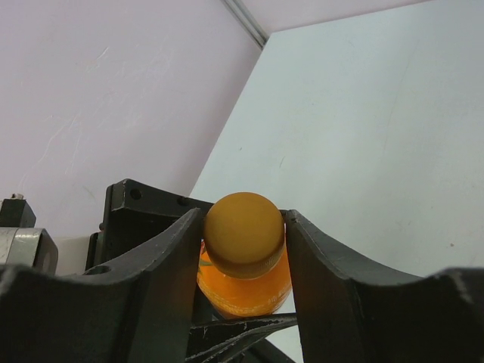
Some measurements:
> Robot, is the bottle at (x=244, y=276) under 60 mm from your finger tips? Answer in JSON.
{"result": true}
